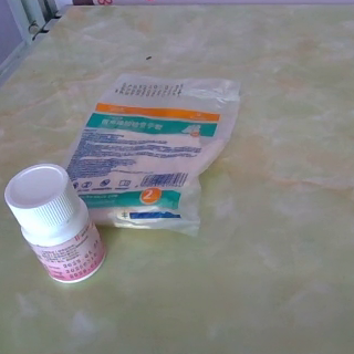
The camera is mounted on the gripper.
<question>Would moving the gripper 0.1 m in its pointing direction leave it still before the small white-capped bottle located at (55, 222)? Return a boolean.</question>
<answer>False</answer>
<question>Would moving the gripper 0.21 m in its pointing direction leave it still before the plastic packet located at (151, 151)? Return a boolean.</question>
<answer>False</answer>
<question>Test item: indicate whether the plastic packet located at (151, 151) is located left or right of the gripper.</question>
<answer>left</answer>
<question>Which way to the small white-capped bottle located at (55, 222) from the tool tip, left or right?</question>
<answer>left</answer>
